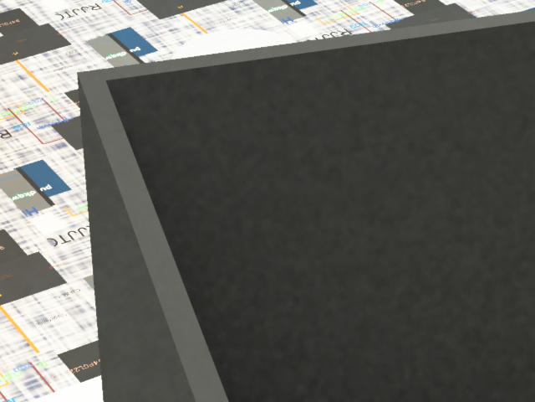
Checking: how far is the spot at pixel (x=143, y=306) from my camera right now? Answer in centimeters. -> approx. 51.1 centimeters
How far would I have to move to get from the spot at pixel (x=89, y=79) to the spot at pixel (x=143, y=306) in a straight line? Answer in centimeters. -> approx. 8.9 centimeters
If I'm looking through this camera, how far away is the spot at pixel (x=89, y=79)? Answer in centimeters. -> approx. 57.3 centimeters
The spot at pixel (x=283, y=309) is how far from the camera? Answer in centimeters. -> approx. 63.1 centimeters
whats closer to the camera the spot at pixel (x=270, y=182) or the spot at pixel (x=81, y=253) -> the spot at pixel (x=270, y=182)
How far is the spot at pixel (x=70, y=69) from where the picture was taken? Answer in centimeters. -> approx. 243.4 centimeters
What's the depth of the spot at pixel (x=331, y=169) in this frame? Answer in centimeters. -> approx. 60.8 centimeters
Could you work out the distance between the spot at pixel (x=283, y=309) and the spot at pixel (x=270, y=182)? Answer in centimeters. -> approx. 4.8 centimeters
